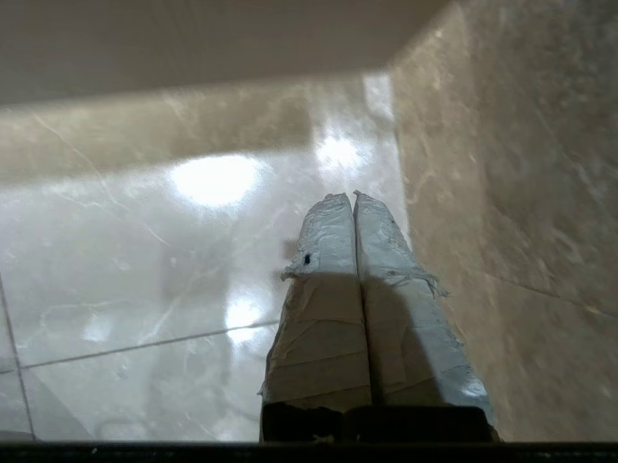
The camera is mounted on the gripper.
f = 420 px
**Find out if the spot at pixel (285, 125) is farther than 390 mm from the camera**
yes

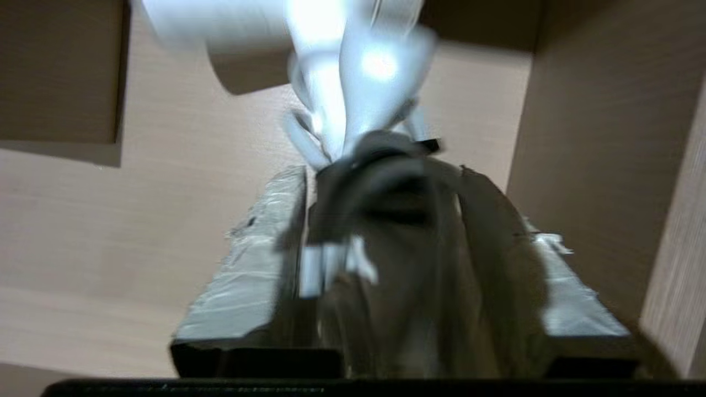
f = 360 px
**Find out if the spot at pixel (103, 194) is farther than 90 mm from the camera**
yes

